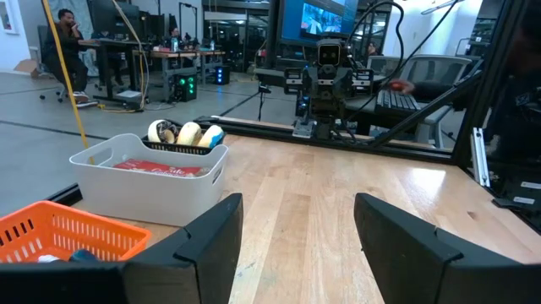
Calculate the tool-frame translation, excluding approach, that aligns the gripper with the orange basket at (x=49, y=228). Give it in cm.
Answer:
It's 26.8 cm to the left and 13.1 cm down in the gripper's frame.
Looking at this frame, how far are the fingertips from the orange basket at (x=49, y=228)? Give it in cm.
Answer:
Around 34.2 cm, I'd say.
